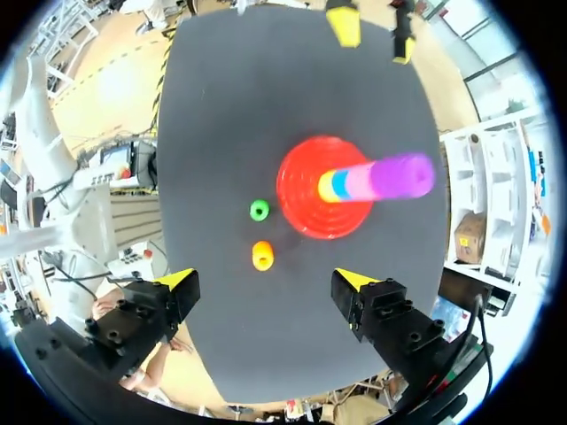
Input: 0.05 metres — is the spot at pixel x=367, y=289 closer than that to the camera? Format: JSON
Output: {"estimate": false}
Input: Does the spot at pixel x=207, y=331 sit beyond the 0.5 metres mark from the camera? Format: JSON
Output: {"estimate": false}
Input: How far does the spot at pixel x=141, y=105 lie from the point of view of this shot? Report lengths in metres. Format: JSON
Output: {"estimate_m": 0.944}
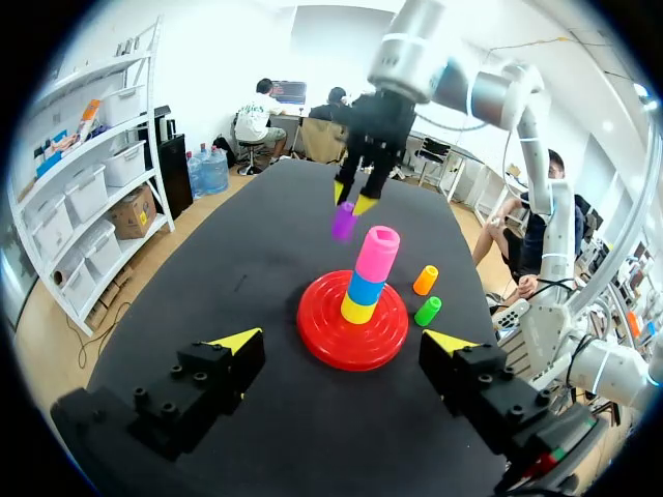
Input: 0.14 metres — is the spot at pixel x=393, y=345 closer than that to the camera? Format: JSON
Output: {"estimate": false}
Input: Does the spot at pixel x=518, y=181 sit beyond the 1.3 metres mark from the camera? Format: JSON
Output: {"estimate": true}
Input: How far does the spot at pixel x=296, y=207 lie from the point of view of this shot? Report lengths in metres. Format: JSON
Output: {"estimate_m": 0.552}
